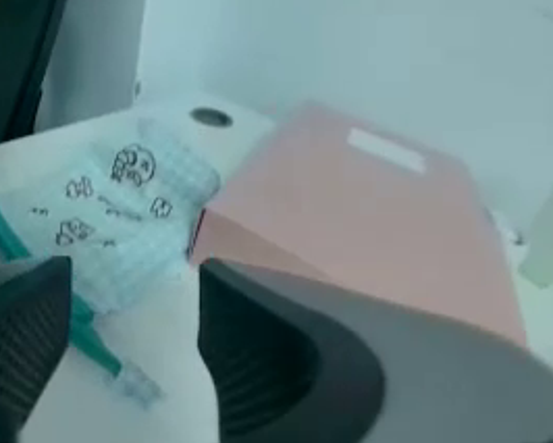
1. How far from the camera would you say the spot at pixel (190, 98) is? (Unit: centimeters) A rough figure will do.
51
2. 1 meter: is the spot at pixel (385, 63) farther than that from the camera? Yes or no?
No
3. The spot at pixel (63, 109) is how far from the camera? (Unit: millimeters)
608
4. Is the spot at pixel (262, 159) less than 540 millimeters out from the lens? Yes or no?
Yes
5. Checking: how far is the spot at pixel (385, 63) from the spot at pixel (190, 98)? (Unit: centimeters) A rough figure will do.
34
